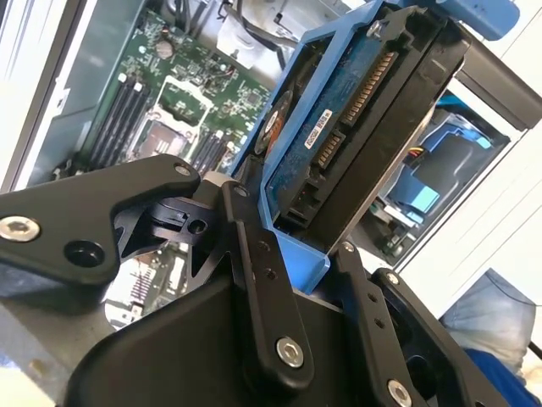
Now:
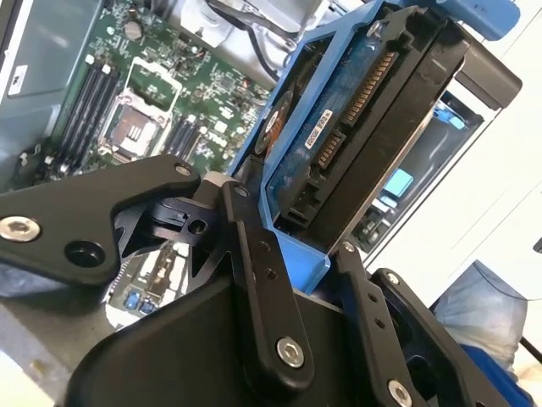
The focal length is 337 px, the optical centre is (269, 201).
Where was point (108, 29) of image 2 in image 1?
[140, 48]
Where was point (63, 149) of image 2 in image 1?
[92, 163]
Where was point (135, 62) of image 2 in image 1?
[167, 80]
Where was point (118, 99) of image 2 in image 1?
[148, 115]
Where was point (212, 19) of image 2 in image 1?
[248, 42]
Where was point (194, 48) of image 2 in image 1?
[223, 66]
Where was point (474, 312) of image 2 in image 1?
[483, 317]
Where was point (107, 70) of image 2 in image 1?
[138, 88]
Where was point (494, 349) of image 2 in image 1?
[504, 354]
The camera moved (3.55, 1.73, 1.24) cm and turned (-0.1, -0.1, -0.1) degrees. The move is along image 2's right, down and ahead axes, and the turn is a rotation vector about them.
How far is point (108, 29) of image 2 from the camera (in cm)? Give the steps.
Same point in image 1: (140, 48)
Lens distortion: small
Without the rotation = (140, 48) rotated by (0.1, 0.1, 0.1) degrees = (141, 47)
Shift in x = 141 - 108 = 33 px
Pixels from centre = 141 - 269 = -128 px
Depth = (focal length * move right - pixels from centre * move ahead) / shift = (337 * 3.55 - (-128) * 1.24) / 33 = (1196.35 - (-158.72)) / 33 = 1355.07 / 33 = 41.1 cm
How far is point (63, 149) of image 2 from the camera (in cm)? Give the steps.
Same point in image 1: (92, 163)
Lens distortion: small
Without the rotation = (92, 163) rotated by (0.1, 0.1, 0.1) degrees = (93, 162)
Shift in x = 93 - 63 = 30 px
Pixels from centre = 93 - 269 = -176 px
Depth = (focal length * move right - pixels from centre * move ahead) / shift = (337 * 3.55 - (-176) * 1.24) / 30 = (1196.35 - (-218.24)) / 30 = 1414.59 / 30 = 47.2 cm
